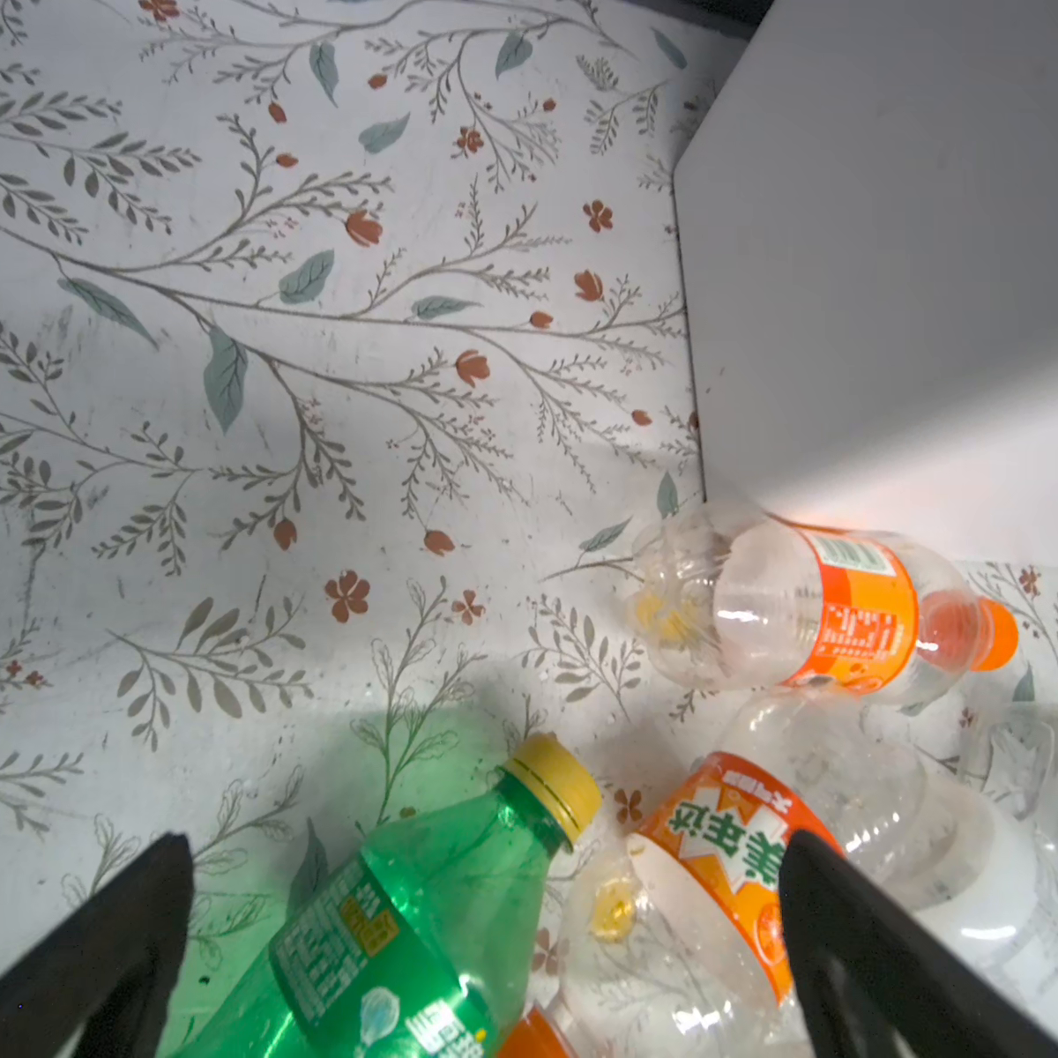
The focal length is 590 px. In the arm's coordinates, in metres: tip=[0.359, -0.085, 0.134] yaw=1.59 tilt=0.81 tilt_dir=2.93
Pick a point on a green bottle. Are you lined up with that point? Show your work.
Green bottle: pixel (391, 972)
Spot straight below the gripper: (393, 801)
Gap right in the picture ≈ -0.006 m
Gap up in the picture ≈ -0.030 m
Picture right, in the arm's axes = (cos(yaw), sin(yaw)) = (cos(1.59), sin(1.59)) = (-0.019, 1.000)
Picture up, in the arm's axes = (-sin(yaw), cos(yaw)) = (-1.000, -0.019)
Move = gap right * picture right + gap up * picture up = -0.006 * (-0.019, 1.000) + (-0.030) * (-1.000, -0.019) = (0.030, -0.005) m
Goal = tip + move = (0.359, -0.085) + (0.030, -0.005) = (0.389, -0.090) m
Distance to move = sqrt(0.030^2 + (-0.005)^2) = 0.030 m
Lined up (within 0.02 m)? 0.030 >= 0.02, so no
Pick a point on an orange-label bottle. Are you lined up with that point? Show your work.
Orange-label bottle: pixel (867, 633)
Spot straight below the gripper: (393, 801)
Gap right in the picture ≈ 0.154 m
Gap up in the picture ≈ 0.050 m
Picture right, in the arm's axes = (cos(yaw), sin(yaw)) = (cos(1.59), sin(1.59)) = (-0.019, 1.000)
Picture up, in the arm's axes = (-sin(yaw), cos(yaw)) = (-1.000, -0.019)
Move = gap right * picture right + gap up * picture up = 0.154 * (-0.019, 1.000) + 0.050 * (-1.000, -0.019) = (-0.053, 0.153) m
Goal = tip + move = (0.359, -0.085) + (-0.053, 0.153) = (0.306, 0.068) m
Distance to move = sqrt((-0.053)^2 + 0.153^2) = 0.162 m
Lined up (within 0.02 m)? 0.162 >= 0.02, so no
